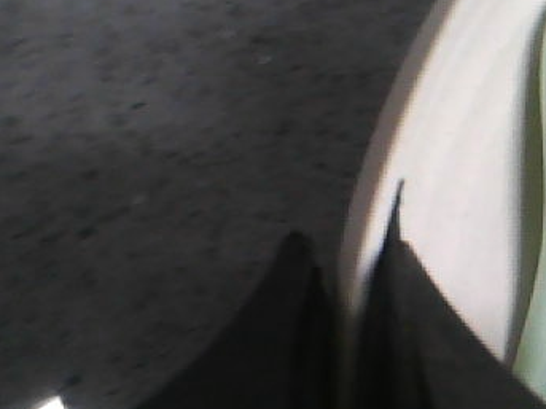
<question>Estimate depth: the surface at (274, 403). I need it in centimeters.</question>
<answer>approx. 7.6cm</answer>
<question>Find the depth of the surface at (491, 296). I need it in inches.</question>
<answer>approx. 6.2in</answer>
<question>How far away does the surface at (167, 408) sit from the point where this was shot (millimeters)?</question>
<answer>approx. 76mm</answer>
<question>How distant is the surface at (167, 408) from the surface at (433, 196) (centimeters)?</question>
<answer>approx. 8.0cm</answer>
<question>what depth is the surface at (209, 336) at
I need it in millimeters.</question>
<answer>approx. 207mm</answer>
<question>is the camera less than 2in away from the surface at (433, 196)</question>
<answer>no</answer>
